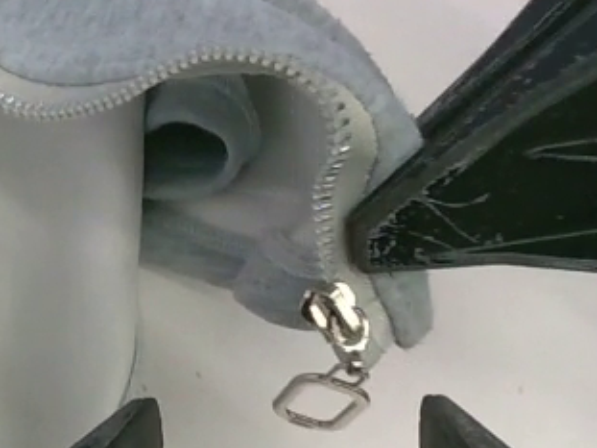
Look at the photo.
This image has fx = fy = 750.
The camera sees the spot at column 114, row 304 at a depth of 266 millimetres.
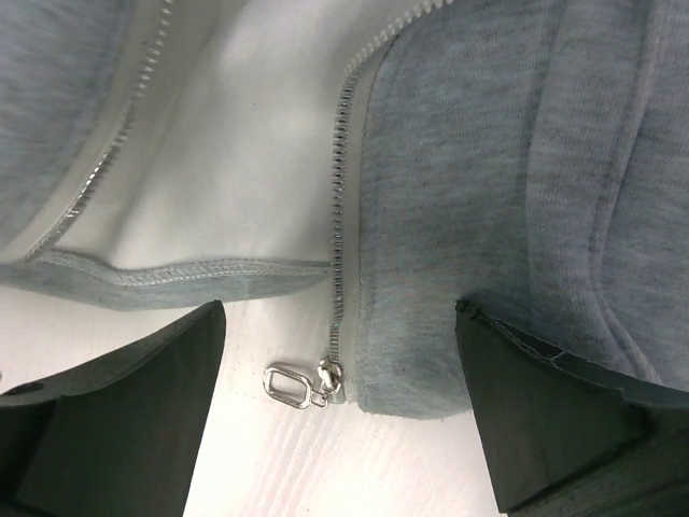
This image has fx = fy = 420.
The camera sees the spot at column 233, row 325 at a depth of 185 millimetres.
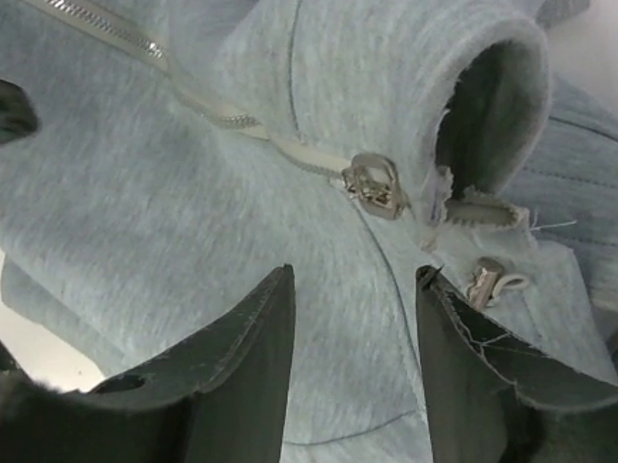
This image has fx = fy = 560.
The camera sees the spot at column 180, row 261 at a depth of 254 millimetres.
